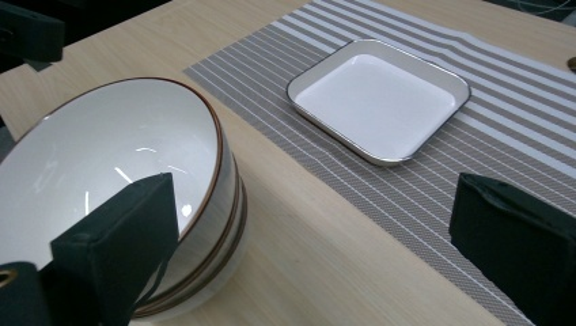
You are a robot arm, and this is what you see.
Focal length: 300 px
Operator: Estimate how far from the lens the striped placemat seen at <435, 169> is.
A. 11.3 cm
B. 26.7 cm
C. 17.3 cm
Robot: B
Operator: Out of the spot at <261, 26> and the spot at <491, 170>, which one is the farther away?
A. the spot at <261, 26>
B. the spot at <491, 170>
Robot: A
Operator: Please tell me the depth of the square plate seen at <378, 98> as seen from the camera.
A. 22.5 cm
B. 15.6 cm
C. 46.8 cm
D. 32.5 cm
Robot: D
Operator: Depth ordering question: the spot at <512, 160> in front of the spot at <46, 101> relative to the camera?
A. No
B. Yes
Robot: B
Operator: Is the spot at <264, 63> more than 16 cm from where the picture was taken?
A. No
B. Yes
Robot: B
